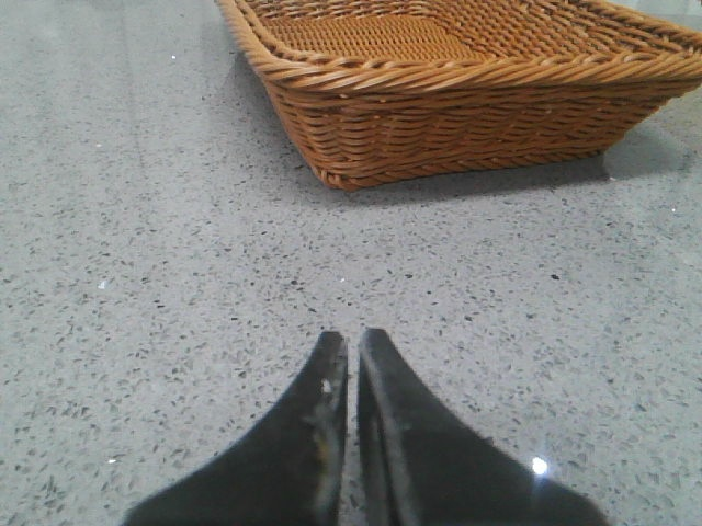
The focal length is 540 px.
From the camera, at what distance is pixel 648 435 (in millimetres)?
160

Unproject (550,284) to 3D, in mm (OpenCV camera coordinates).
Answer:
(78, 17, 214)

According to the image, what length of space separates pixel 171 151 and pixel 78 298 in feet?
0.375

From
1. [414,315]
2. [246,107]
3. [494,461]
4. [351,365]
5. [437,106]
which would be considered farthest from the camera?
[246,107]

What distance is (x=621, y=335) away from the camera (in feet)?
0.634

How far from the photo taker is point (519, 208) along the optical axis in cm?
25.9

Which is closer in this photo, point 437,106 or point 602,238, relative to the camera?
point 437,106

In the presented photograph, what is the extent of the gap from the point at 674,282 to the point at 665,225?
0.149 ft

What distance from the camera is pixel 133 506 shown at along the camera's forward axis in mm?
134

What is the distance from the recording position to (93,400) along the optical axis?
15.7cm

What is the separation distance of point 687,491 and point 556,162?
0.192 m

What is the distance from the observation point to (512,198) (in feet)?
0.875

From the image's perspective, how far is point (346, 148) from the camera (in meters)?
0.238

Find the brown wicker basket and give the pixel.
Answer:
[461, 121]

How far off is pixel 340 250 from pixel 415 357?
0.203 ft

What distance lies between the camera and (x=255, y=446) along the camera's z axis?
0.226 feet

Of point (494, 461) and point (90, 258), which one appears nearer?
point (494, 461)

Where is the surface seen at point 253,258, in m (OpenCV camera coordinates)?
(-0.039, 0.007, 0.216)
